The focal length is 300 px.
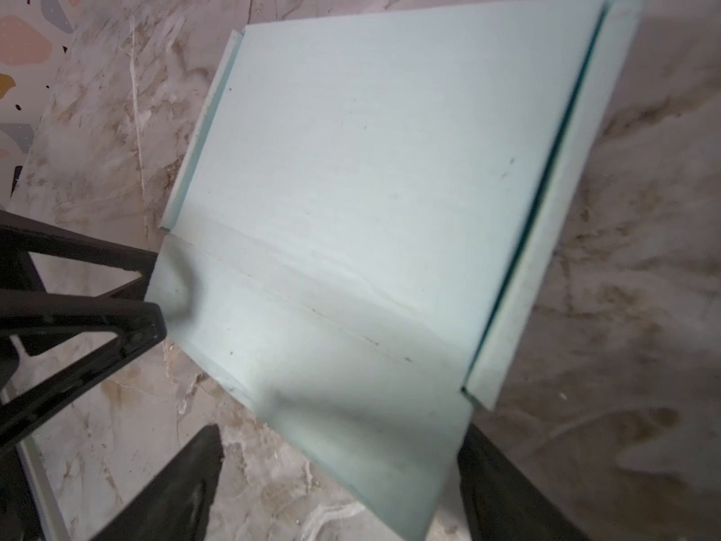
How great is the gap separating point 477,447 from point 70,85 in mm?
512

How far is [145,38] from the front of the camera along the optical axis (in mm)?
267

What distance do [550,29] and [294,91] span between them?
3.35 inches

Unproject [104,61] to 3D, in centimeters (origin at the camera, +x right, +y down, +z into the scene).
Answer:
(-27.2, -20.8, 29.9)

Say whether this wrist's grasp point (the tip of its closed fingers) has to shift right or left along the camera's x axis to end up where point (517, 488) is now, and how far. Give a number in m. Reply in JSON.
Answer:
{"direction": "right", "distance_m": 0.043}

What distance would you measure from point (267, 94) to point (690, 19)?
14.9cm

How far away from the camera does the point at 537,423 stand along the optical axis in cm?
10.7

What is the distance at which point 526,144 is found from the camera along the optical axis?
0.08 meters

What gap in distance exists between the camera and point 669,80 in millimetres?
107

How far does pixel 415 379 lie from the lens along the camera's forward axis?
83 millimetres

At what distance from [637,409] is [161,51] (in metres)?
0.37

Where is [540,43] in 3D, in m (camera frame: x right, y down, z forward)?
(0.047, -0.055, 0.082)

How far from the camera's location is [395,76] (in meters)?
0.10

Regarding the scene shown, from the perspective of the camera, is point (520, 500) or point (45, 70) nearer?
point (520, 500)

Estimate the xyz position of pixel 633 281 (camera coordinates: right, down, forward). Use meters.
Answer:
(0.085, 0.003, 0.103)

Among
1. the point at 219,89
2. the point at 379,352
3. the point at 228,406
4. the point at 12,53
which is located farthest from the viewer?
the point at 12,53

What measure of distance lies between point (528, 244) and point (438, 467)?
5.7cm

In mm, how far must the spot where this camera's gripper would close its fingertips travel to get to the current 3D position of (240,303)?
58

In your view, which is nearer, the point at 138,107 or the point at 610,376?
the point at 610,376

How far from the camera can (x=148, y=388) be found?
0.19 m

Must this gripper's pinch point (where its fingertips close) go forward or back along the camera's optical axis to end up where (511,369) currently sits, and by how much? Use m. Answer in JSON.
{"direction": "forward", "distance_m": 0.017}

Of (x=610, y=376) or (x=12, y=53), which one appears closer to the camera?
(x=610, y=376)

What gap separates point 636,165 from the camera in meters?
0.11

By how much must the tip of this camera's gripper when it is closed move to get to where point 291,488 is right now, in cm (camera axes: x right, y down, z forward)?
(-2.4, 4.4, 4.4)

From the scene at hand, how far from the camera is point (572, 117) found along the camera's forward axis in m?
0.08

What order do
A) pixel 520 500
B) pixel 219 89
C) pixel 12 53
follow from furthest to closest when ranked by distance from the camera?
pixel 12 53 → pixel 219 89 → pixel 520 500
